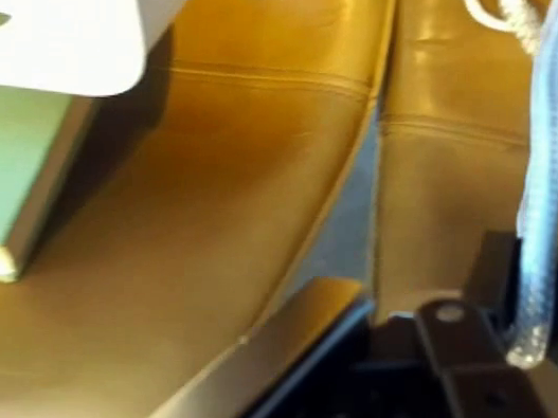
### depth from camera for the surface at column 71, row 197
45.0 centimetres

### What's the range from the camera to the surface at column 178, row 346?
35.3 centimetres

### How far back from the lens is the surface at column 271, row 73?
48.5 centimetres

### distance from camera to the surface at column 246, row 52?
49.3 centimetres

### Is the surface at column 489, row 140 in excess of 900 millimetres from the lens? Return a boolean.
False

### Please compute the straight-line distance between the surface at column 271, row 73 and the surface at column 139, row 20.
15.5 centimetres

